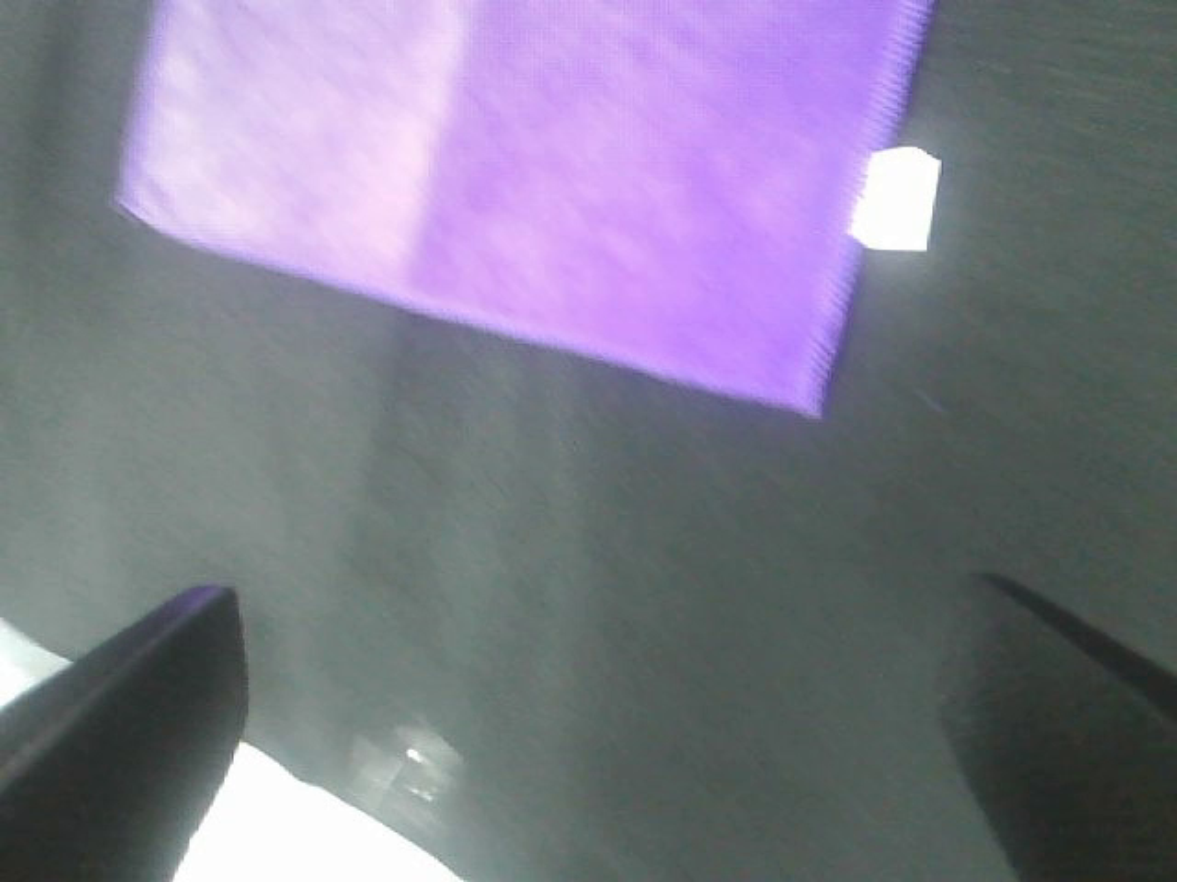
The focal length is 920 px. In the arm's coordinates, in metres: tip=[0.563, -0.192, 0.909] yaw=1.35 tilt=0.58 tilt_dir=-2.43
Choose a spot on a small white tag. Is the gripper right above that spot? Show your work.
Small white tag: pixel (892, 212)
Going straight down, the gripper lands at: (835, 505)
Offset right in the image ≈ 0.014 m
Offset up in the image ≈ 0.082 m
Image right, in the arm's axes = (cos(yaw), sin(yaw)) = (cos(1.35), sin(1.35)) = (0.219, 0.976)
Image up, in the arm's axes = (-sin(yaw), cos(yaw)) = (-0.976, 0.219)
Move = offset right × image right + offset up × image up = 0.014 × (0.219, 0.976) + 0.082 × (-0.976, 0.219) = (-0.077, 0.032) m
Target = tip + move = (0.563, -0.192) + (-0.077, 0.032) = (0.486, -0.160) m
Distance to move = √((-0.077)² + 0.032²) = 0.083 m
Lined up (within 0.02 m)? 0.083 ≥ 0.02, so no
